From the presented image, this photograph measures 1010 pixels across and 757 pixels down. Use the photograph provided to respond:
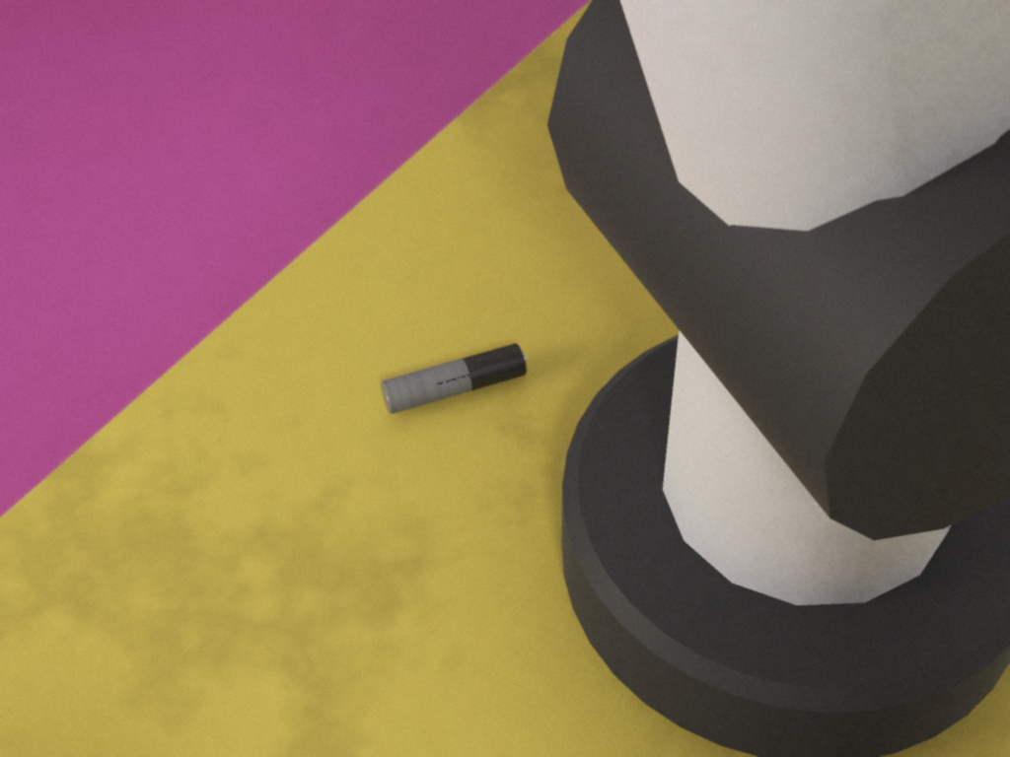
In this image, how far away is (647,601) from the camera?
352 mm

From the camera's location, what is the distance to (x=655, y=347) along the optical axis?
0.41 metres

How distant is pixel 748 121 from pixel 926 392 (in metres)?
0.06

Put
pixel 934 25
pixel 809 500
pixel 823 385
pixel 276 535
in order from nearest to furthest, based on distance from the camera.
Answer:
pixel 934 25 → pixel 823 385 → pixel 809 500 → pixel 276 535

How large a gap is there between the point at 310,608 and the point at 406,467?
0.05 m

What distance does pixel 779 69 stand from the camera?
8.55 inches

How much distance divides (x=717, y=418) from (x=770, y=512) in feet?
0.09

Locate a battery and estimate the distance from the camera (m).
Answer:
(454, 378), 0.434 m

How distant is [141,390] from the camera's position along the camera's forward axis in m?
1.45

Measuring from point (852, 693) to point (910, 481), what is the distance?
81 millimetres

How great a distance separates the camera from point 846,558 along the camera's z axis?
336 mm

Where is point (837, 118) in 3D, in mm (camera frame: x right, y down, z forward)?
(52, -41, 225)

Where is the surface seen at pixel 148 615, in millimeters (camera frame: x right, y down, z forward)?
(-98, 65, 394)

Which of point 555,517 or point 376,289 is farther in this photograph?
point 376,289

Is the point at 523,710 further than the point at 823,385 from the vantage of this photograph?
Yes

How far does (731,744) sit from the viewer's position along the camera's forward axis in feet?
1.18

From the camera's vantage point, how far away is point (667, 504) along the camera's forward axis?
0.37 metres

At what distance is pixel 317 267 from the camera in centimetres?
48.0
